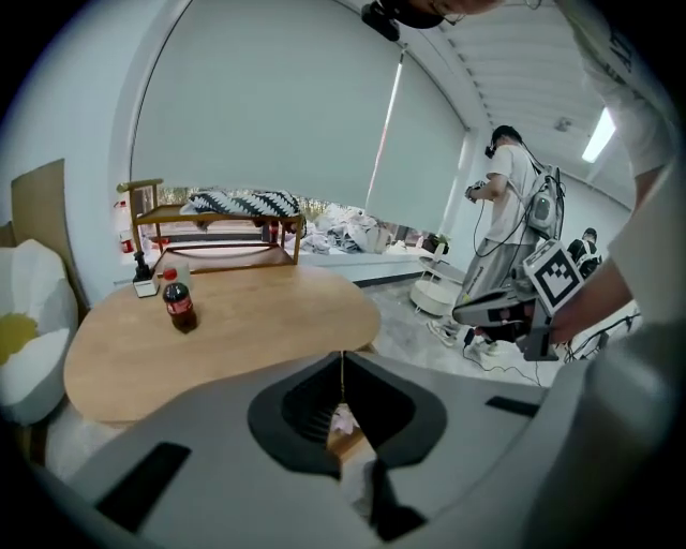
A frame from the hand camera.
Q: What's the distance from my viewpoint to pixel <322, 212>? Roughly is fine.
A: About 5 feet.
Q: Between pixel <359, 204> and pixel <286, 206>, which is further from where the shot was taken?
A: Pixel <359, 204>.
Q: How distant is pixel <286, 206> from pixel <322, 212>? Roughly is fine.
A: About 3 feet.
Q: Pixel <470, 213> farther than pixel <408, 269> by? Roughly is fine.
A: About 1 foot.
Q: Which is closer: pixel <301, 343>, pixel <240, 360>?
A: Pixel <240, 360>.
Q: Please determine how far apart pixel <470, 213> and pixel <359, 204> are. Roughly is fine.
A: About 8 feet.
